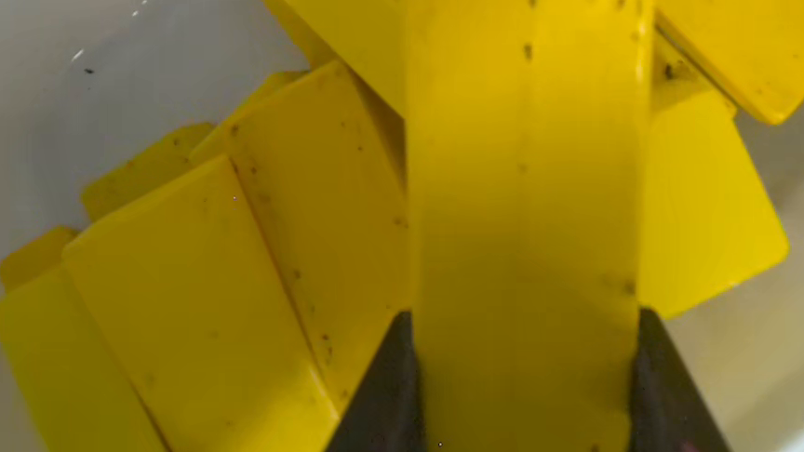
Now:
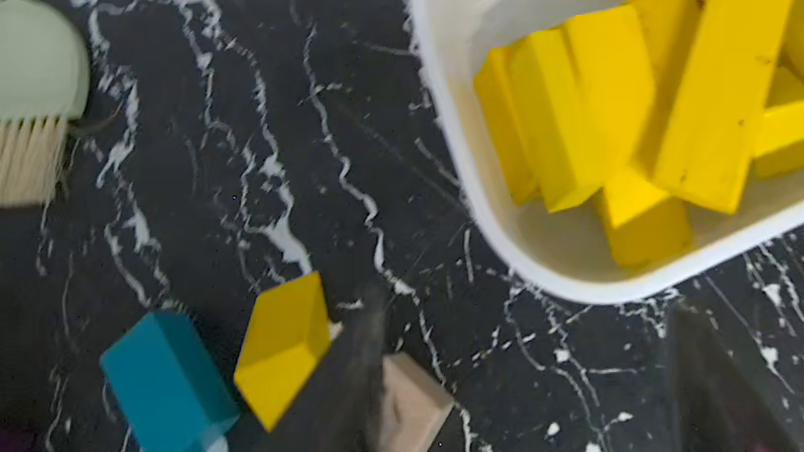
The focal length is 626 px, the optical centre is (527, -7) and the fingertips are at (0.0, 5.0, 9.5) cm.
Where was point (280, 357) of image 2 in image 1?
out of view
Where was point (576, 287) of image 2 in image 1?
out of view
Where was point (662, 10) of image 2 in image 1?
[309, 149]
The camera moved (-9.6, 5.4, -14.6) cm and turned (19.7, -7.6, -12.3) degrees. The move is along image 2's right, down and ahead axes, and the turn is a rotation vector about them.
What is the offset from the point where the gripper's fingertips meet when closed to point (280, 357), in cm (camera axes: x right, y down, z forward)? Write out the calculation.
In image 1: out of view, so can't triangulate
Depth: about 23.8 cm
Right of the camera: about -9.4 cm
Down from the camera: about 13.0 cm
Offset = (right, down, depth) - fingertips = (-9.4, 13.0, 23.8) - (0.0, 5.0, 9.5) = (-9.4, 8.0, 14.3) cm
Would closing now pinch that exact spot? no
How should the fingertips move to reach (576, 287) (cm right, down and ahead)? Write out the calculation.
In image 1: out of view, so can't triangulate
Depth: about 20.5 cm
Right of the camera: about 1.6 cm
Down from the camera: about 9.1 cm
Offset = (right, down, depth) - fingertips = (1.6, 9.1, 20.5) - (0.0, 5.0, 9.5) = (1.6, 4.1, 11.0) cm
Would closing now pinch that exact spot? no
